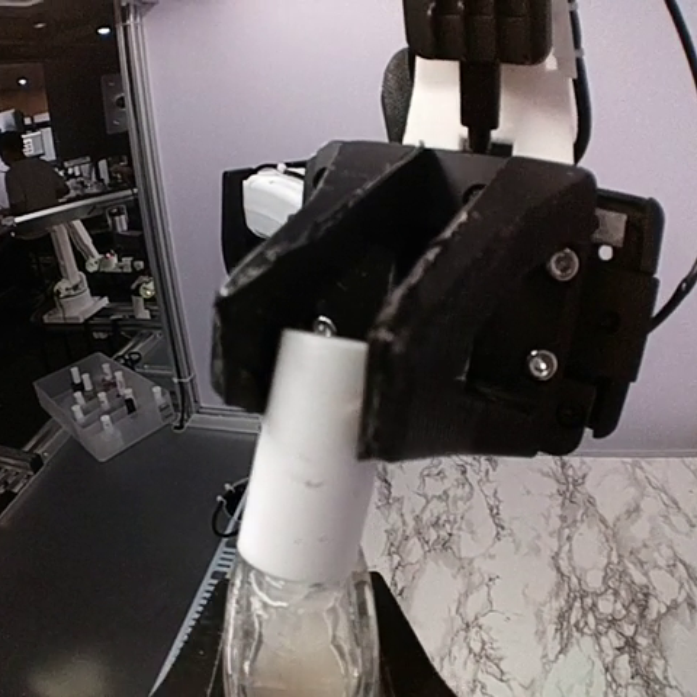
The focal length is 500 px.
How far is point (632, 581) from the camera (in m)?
0.482
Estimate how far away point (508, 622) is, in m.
0.475
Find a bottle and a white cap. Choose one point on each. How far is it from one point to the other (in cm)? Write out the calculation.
Bottle: pixel (299, 620), depth ~ 6.1 cm
White cap: pixel (310, 492), depth ~ 5.8 cm
Difference in the image plane ~ 2.0 cm
Depth difference = 6.1 - 5.8 = 0.3 cm
Total distance = sqrt(difference in the image plane**2 + depth difference**2) = sqrt(2.0**2 + 0.3**2) = 2.0 cm
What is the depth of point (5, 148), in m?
2.962
